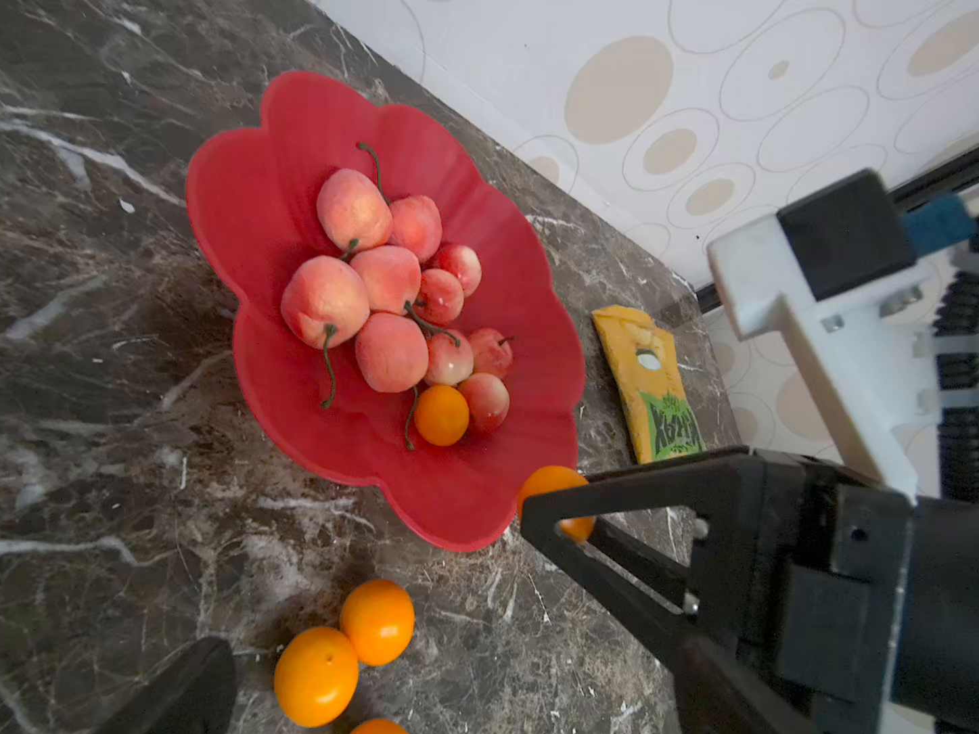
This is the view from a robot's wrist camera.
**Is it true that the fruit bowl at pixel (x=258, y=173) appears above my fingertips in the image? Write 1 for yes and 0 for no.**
1

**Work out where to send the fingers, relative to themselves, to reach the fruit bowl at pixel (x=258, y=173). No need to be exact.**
91mm to the left / 82mm up / 174mm forward

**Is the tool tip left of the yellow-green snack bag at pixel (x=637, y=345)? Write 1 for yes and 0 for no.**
1

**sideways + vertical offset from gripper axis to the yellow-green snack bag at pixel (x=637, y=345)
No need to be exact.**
195mm to the right / 76mm down

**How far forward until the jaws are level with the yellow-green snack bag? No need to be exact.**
392mm

